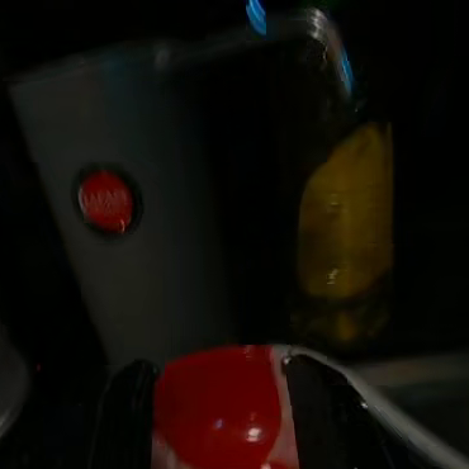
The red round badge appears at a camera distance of 330 mm.
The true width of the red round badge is 39 mm.
